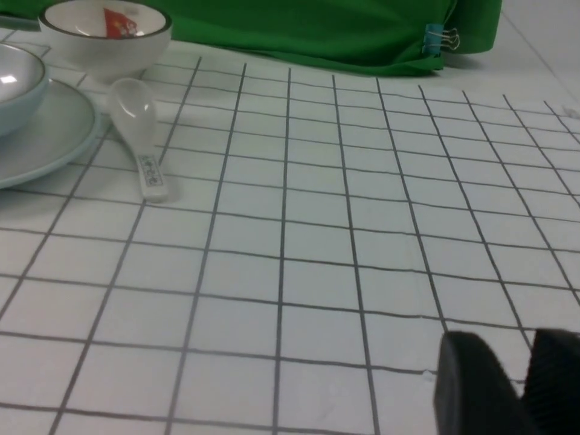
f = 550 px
distance from camera to point (527, 74)?
A. 122.3 cm
B. 394.0 cm
C. 68.2 cm
D. 219.6 cm
C
Need to know if point (146, 159) is further from the camera than point (237, 383).
A. No
B. Yes
B
nearer the camera? point (463, 363) or point (11, 289)
A. point (11, 289)
B. point (463, 363)
B
Could you estimate how far point (495, 310) is from the camera?
A. 20.1 cm
B. 33.2 cm
B
Looking at this photo, what's the depth of point (190, 60)?
A. 20.3 cm
B. 99.3 cm
C. 58.5 cm
D. 34.5 cm
C
